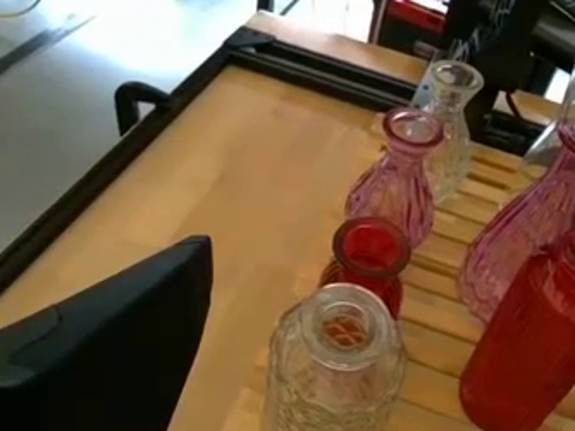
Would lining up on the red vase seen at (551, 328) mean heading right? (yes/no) Yes.
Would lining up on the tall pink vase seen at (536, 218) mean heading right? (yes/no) Yes.
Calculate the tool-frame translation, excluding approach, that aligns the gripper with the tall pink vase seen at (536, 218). Right: 9.6 cm, then down: 8.8 cm.
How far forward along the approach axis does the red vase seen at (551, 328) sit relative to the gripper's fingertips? Roughly 11.9 cm.
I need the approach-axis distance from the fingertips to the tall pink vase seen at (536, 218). Roughly 20.3 cm.
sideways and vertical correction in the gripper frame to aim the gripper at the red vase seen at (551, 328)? Right: 8.0 cm, then down: 10.4 cm.
